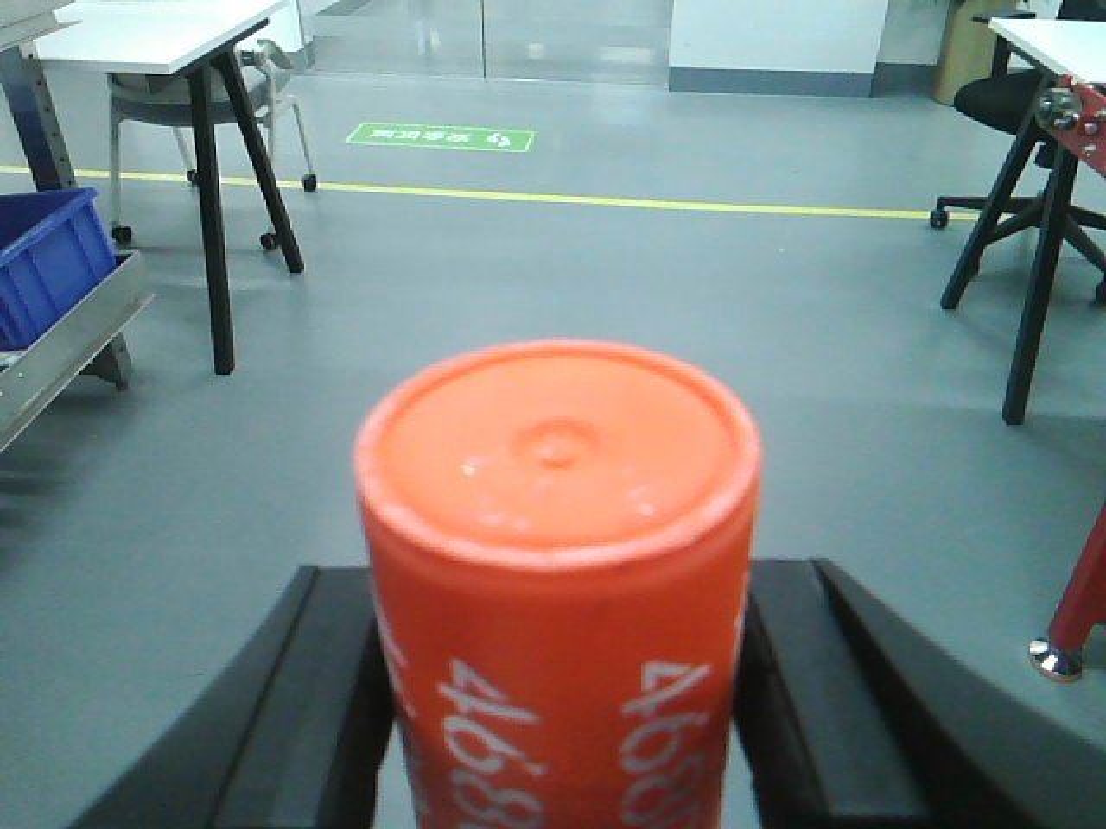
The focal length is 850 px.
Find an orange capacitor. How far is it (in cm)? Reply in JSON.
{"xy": [559, 491], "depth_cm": 8.1}
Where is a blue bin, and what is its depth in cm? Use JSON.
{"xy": [56, 249], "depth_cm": 156.5}
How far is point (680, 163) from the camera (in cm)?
333.3
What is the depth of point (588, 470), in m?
0.083
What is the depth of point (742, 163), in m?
3.341
